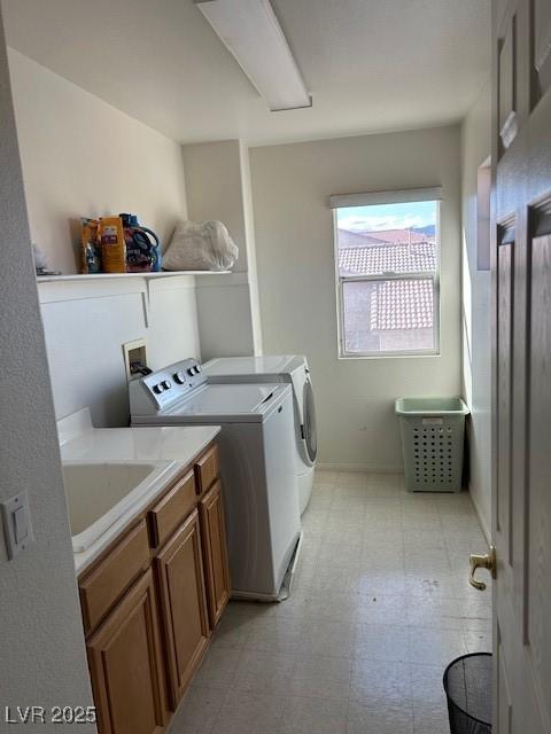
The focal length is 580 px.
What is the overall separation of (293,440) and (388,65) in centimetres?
184

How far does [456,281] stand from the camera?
387 cm

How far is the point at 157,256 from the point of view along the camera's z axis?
2672mm

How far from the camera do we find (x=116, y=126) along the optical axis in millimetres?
2828

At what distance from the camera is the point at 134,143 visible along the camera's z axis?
9.95 feet

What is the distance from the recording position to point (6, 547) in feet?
3.10

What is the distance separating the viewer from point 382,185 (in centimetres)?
385

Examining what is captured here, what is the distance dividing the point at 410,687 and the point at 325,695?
0.32 meters

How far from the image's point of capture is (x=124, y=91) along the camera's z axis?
2.57 metres

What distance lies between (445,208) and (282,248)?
44.3 inches

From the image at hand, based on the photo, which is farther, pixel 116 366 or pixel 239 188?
pixel 239 188

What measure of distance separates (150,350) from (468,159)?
216 cm

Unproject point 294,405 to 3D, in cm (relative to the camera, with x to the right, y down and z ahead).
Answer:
(10, 21, 316)

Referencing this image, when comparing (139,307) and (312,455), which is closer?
(139,307)

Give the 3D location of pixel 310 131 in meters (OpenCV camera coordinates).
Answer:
(0.22, -1.48, 3.62)

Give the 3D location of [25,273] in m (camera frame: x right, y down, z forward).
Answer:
(-0.44, -0.16, 1.01)

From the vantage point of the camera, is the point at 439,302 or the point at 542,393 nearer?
the point at 542,393

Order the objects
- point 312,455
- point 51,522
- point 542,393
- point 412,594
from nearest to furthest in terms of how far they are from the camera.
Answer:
point 542,393
point 51,522
point 412,594
point 312,455

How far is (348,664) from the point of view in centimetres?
227

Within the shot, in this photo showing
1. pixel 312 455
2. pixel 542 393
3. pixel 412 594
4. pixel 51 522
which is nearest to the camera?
pixel 542 393

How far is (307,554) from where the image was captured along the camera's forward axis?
3131mm

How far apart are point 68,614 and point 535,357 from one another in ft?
3.19

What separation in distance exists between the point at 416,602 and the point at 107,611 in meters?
1.62
